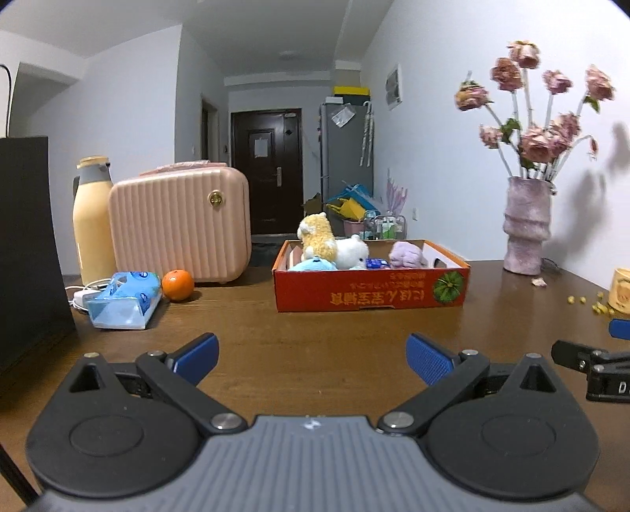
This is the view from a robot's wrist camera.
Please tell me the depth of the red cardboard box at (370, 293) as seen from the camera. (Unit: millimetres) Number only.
453
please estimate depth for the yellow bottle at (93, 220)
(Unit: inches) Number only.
20.7
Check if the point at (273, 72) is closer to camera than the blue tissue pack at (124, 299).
no
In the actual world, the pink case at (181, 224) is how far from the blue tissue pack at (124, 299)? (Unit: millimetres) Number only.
205
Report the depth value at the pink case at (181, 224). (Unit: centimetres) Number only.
53.2
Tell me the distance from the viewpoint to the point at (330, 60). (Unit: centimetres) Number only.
345.9
